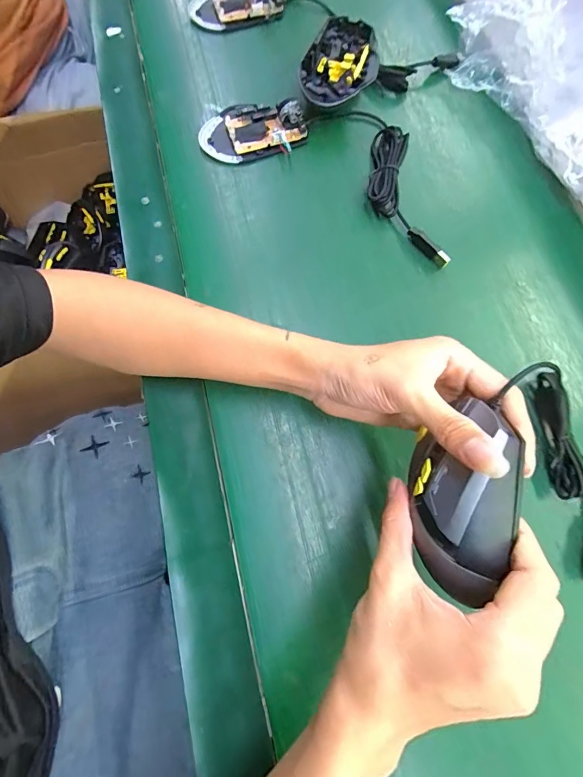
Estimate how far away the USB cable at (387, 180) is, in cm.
38.7
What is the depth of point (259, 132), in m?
0.387
